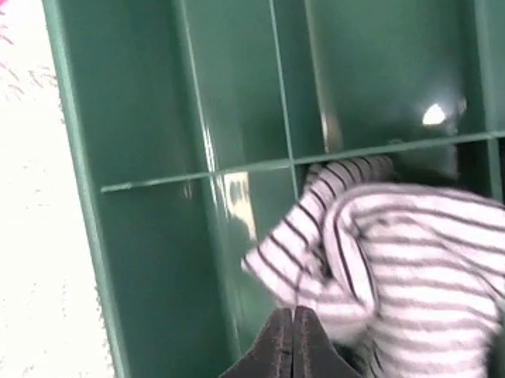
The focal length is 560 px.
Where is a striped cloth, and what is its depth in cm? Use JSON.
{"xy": [401, 267], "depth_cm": 15.9}
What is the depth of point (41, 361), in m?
0.284
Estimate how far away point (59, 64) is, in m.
0.162
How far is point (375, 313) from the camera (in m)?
0.163
